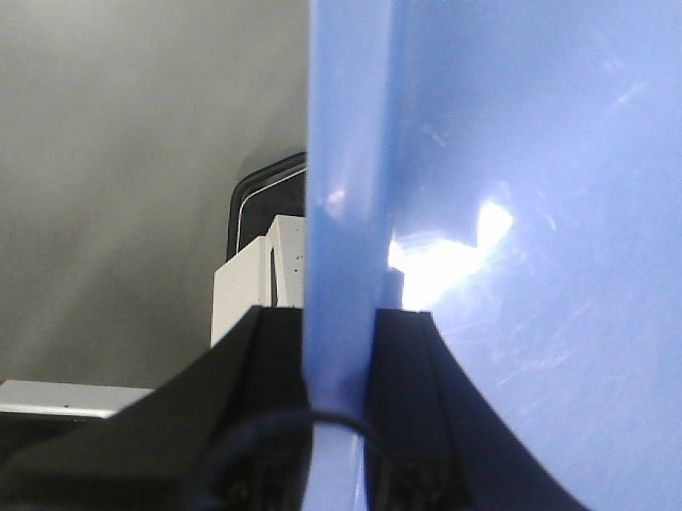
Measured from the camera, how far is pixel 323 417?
0.309 ft

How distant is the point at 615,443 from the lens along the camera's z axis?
0.17m

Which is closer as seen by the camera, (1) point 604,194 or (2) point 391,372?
(2) point 391,372

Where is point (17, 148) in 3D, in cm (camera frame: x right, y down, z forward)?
(-55.1, -14.8, 93.7)

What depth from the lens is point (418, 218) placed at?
0.15m

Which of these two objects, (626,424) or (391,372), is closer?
(391,372)

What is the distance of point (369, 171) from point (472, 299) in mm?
88

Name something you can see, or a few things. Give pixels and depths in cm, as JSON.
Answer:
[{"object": "floor", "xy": [128, 159], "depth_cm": 98.0}]

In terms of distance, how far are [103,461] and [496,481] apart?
45 mm

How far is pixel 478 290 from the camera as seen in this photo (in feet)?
0.55

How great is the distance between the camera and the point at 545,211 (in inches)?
6.32

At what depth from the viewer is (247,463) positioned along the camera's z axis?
0.07 metres

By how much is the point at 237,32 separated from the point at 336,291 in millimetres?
960

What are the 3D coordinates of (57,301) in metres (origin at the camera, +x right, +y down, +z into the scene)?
(-0.517, 0.134, 1.006)

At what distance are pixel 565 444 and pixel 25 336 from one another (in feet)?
3.48

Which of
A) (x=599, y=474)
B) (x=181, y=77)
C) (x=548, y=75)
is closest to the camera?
(x=548, y=75)

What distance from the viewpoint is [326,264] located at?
9.5 cm

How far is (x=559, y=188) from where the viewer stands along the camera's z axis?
0.16 m
